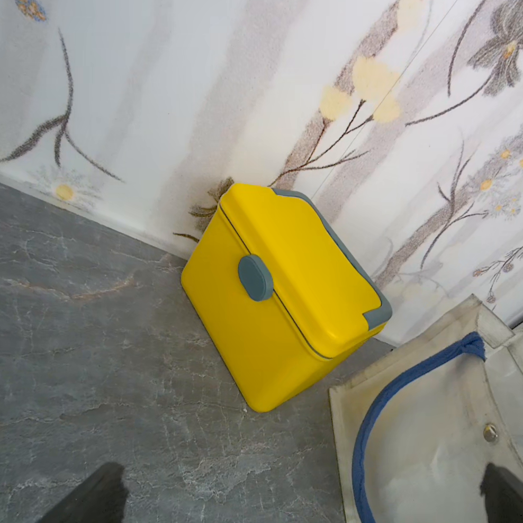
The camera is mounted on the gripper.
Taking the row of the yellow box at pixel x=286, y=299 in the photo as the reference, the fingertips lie below it.
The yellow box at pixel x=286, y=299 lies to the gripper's left.
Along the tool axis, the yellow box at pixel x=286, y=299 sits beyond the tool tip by 242 mm.
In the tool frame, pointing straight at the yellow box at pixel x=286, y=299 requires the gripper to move down.
